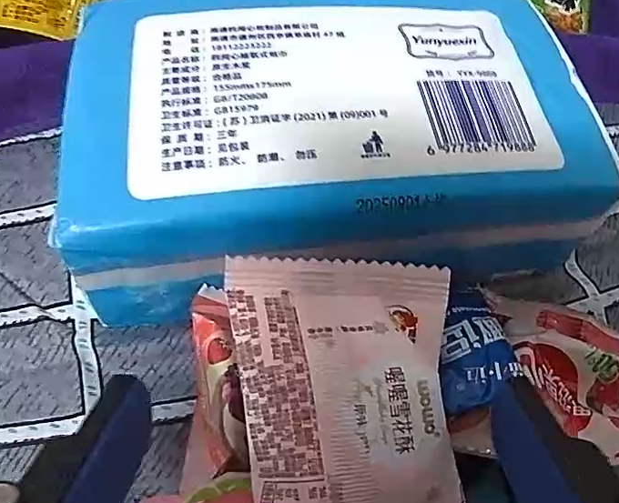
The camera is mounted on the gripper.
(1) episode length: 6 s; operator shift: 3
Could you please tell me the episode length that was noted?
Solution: 6 s
(2) Which is the far one, the blue tissue pack at [331, 135] or the point at [340, 444]?
Solution: The blue tissue pack.
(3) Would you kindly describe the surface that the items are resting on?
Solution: They are resting on a grey patterned fabric with pale lines.
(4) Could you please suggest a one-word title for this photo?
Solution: Packets
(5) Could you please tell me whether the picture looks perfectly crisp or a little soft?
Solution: A little soft
